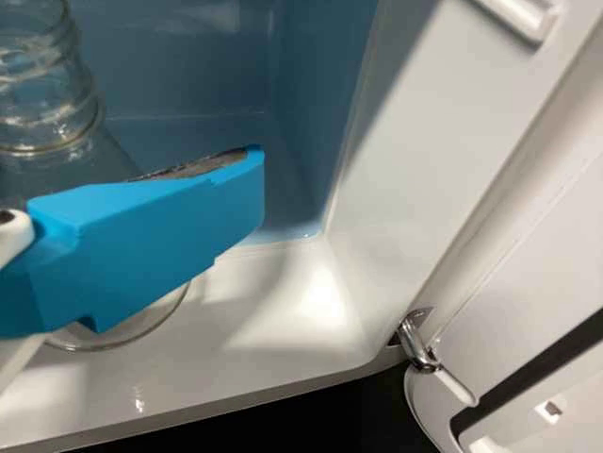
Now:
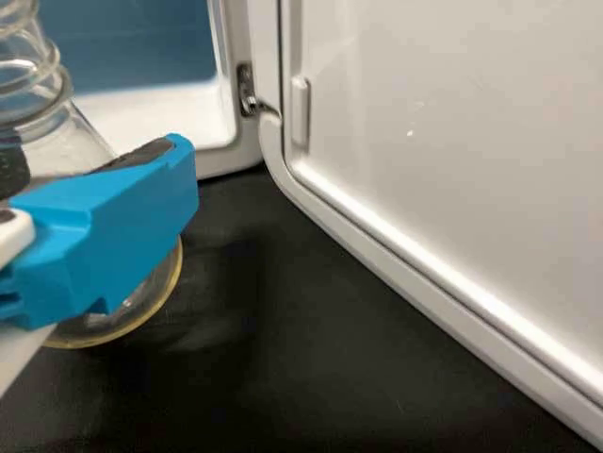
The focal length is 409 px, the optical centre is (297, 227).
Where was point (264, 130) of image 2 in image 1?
[428, 384]
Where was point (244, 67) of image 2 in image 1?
[419, 311]
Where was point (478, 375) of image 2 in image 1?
out of view
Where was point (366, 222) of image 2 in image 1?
out of view
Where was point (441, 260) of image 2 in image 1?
out of view
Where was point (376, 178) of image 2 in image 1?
out of view
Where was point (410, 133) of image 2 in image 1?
out of view
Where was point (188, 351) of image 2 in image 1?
out of view
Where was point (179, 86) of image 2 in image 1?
[269, 235]
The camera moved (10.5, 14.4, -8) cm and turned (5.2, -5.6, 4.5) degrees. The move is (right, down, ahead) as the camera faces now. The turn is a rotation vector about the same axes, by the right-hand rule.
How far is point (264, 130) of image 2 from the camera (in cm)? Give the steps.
Same point in image 1: (428, 384)
Lens distortion: small
With the camera's turn undone = (428, 384) rotated by (-5.2, 5.6, -4.5) degrees = (495, 422)
Shift in y = 422 - 130 = 292 px
Pixels from centre = 422 - 227 = 195 px
Depth = (focal length · move down - pixels from centre · move ahead) / shift = (409 · 14.4 - 195 · (-8)) / 292 = (5889.6 - (-1560)) / 292 = 7449.6 / 292 = 25.5 cm
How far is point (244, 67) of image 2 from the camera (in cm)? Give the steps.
Same point in image 1: (419, 311)
Lens distortion: small
With the camera's turn undone = (419, 311) rotated by (-5.2, 5.6, -4.5) degrees = (476, 342)
Shift in y = 342 - 67 = 275 px
Pixels from centre = 342 - 227 = 115 px
Depth = (focal length · move down - pixels from centre · move ahead) / shift = (409 · 14.4 - 115 · (-8)) / 275 = (5889.6 - (-920)) / 275 = 6809.6 / 275 = 24.8 cm
